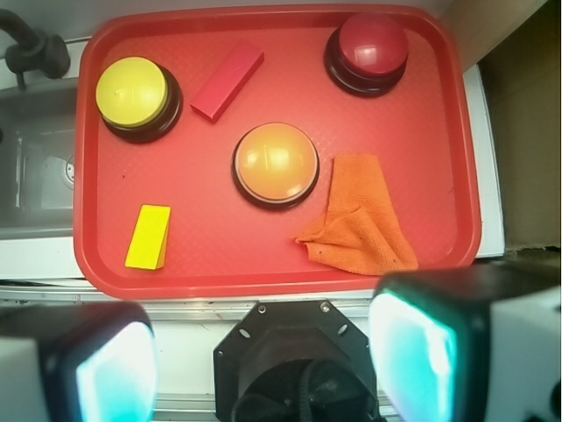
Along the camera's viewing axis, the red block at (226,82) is 11.5 inches out.
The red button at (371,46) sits 10.9 inches from the camera.
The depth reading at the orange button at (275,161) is 10.9 inches.
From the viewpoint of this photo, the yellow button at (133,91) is 10.7 inches away.
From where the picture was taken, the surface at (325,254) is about 11.3 inches away.
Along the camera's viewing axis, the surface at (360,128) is 12.0 inches out.
